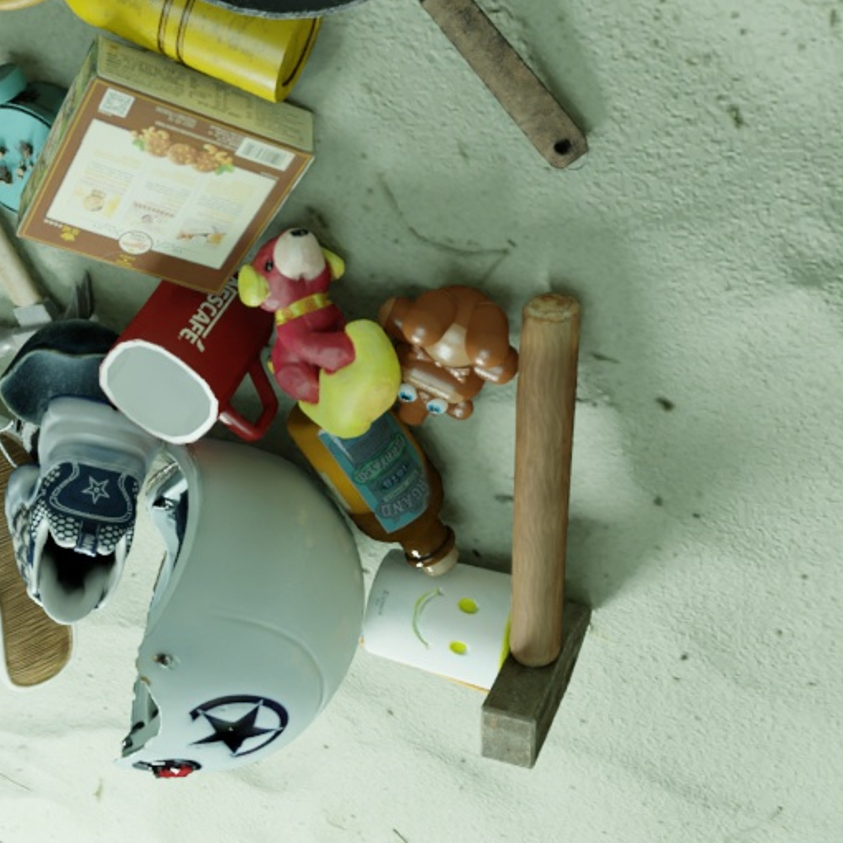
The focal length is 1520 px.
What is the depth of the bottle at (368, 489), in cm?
104.7
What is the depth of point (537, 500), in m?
0.959
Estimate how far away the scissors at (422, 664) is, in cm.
118.2
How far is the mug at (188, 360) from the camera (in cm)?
102.6
